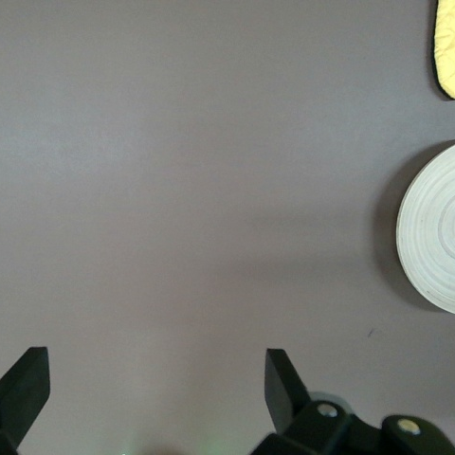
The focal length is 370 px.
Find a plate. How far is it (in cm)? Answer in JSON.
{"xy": [439, 213], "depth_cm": 60.9}
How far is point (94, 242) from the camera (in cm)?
63.9
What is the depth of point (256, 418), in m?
0.692
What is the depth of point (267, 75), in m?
0.593
